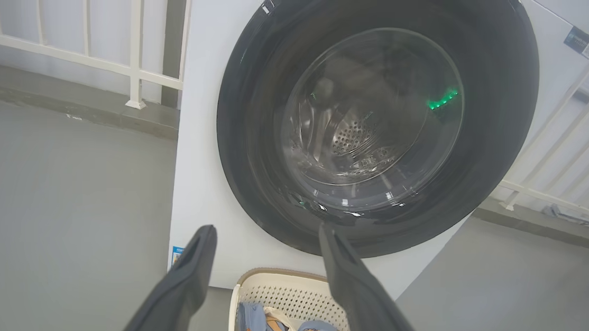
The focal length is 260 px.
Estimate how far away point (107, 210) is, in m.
0.737
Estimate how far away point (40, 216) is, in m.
0.651
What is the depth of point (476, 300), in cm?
86.6
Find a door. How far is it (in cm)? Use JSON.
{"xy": [255, 174], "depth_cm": 41.6}
